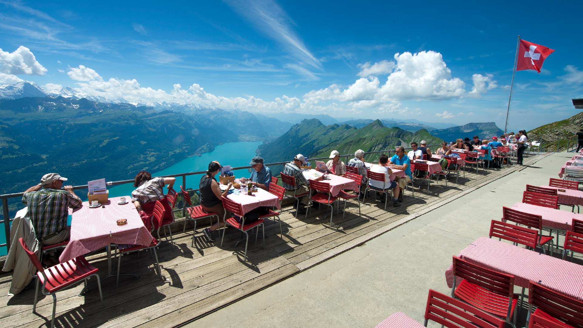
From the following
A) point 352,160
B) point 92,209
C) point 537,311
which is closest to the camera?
point 537,311

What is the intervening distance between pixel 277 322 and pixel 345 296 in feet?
3.60

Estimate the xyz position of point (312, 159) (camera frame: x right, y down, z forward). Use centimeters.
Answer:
(69, -14, 820)

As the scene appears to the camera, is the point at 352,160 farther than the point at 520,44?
No

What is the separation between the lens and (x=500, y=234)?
420 cm

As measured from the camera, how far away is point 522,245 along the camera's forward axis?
205 inches

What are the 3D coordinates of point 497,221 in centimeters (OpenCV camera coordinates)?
(328, 92, 397)

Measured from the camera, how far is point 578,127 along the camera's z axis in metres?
27.8

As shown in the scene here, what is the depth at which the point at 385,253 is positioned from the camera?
498cm

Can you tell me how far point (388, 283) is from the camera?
159 inches

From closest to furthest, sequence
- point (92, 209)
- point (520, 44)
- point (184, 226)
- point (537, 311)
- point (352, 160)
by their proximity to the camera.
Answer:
1. point (537, 311)
2. point (92, 209)
3. point (184, 226)
4. point (352, 160)
5. point (520, 44)

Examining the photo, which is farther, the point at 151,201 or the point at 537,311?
the point at 151,201

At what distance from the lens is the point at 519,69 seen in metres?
16.1

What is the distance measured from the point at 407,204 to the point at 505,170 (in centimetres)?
921

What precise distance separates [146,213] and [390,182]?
20.8 ft

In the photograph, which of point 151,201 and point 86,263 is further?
point 151,201

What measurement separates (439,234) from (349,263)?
263 centimetres

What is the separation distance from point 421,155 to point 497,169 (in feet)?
22.5

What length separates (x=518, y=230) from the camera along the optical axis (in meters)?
4.03

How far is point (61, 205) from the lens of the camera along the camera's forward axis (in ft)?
13.1

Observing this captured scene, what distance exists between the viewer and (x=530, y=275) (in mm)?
2805

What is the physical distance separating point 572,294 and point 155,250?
5.70 metres

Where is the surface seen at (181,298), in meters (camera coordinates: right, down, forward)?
(-1.60, 1.96, 3.64)
